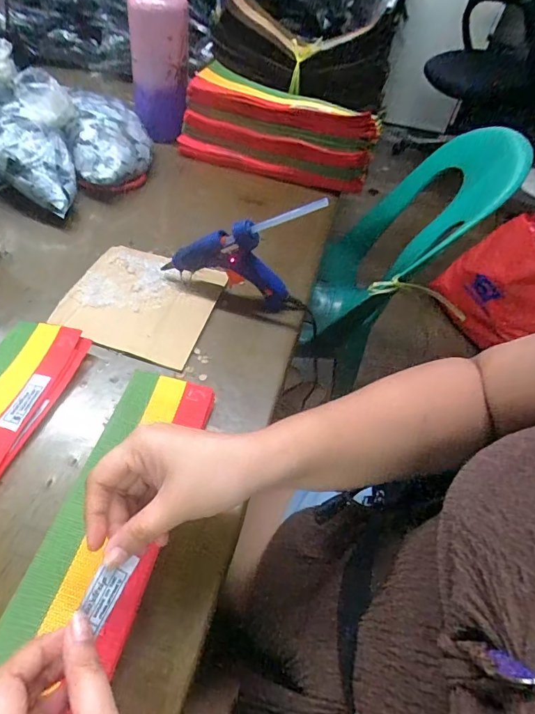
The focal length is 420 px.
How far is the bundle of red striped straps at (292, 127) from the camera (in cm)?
66.3
